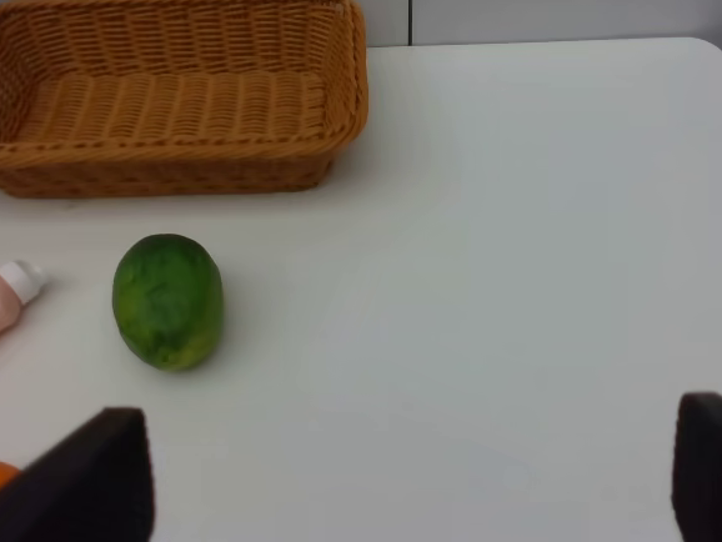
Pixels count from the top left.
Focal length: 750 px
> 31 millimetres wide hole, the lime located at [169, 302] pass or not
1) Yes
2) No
2
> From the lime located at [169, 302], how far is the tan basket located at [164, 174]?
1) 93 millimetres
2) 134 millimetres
2
